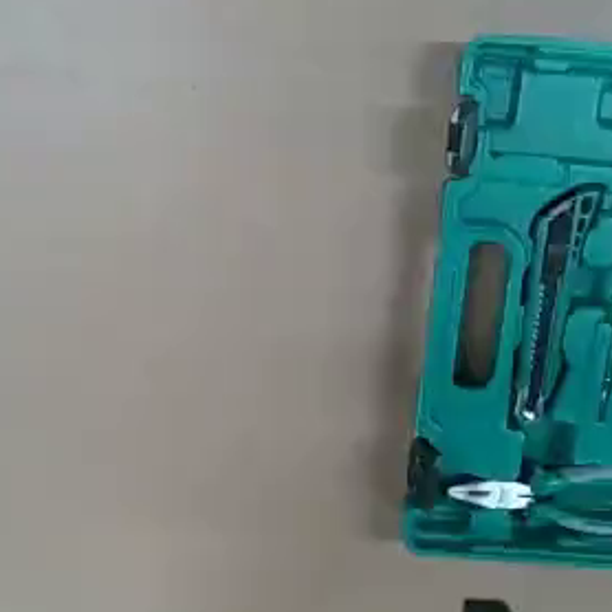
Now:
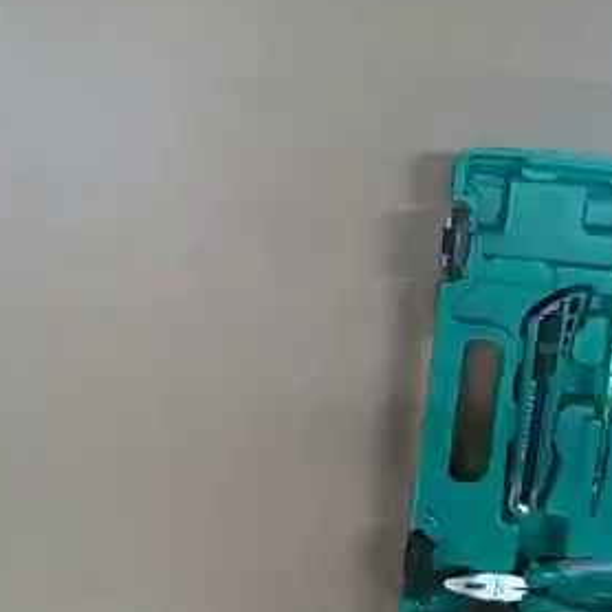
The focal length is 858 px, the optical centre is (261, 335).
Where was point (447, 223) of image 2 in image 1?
[454, 118]
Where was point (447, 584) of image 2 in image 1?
[451, 492]
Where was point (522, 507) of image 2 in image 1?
[529, 414]
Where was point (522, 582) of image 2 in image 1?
[528, 489]
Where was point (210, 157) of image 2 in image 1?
[203, 51]
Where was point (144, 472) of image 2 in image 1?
[142, 382]
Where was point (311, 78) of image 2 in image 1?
out of view
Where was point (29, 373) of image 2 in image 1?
[22, 282]
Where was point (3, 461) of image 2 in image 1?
out of view
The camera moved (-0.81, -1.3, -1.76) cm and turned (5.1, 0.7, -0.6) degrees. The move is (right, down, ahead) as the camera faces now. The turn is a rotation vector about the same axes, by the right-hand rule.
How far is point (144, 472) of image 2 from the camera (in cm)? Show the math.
Match in image 1: (142, 382)
Lens distortion: small
Corrected for the turn = (142, 382) rotated by (-5.1, -0.7, 0.6) degrees = (129, 458)
Parallax in x = 129 - 144 = -15 px
Pixels from centre = 129 - 261 = -132 px
Depth = (focal length * move right - pixels from centre * move ahead) / parallax = (858 * (-0.81) - (-132) * (-1.76)) / (-15) = (-694.98 - 232.32) / (-15) = -927.3 / (-15) = 61.8 cm
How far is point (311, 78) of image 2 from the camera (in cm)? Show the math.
Match in image 1: out of view, so can't triangulate
Depth ~ 58.1 cm
